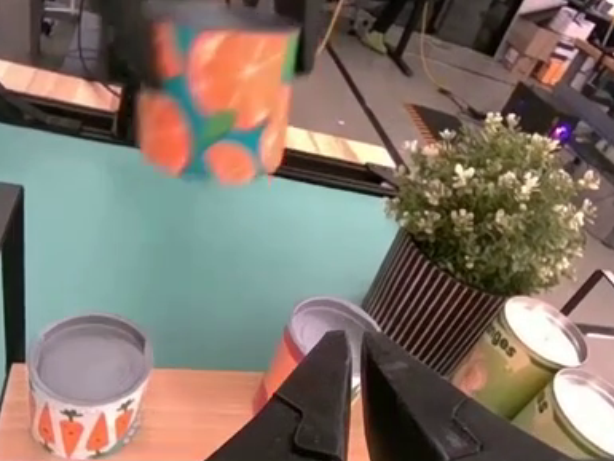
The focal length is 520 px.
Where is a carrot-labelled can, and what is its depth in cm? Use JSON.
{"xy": [90, 383], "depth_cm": 27.6}
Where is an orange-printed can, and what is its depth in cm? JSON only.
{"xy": [214, 104], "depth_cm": 19.5}
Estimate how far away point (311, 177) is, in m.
0.711
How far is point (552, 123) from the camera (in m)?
3.335
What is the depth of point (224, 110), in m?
0.197
